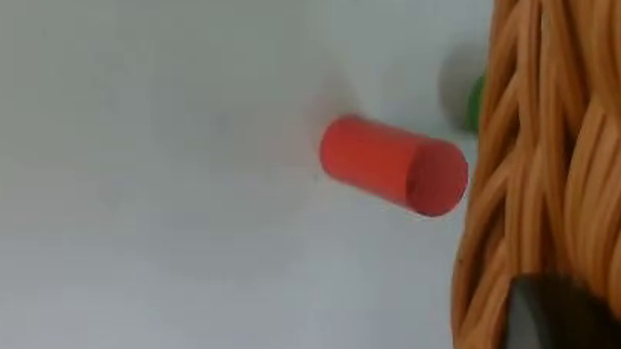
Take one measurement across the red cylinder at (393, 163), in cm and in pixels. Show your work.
Physical size ≈ 2.7 cm
Edges: (380, 196), (406, 132)
Size in the image = √((406 − 380)² + (196 − 132)²) = 69 px
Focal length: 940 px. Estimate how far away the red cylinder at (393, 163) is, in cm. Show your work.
Distance = focal length × physical size ÷ size in the image = 940 × 2.7 ÷ 69 = 36.8 cm
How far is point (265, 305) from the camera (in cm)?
39.5
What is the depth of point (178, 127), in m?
0.37
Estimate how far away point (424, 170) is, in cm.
35.0
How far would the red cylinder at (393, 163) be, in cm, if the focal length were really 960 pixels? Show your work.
Distance = focal length × physical size ÷ size in the image = 960 × 2.7 ÷ 69 = 37.6 cm
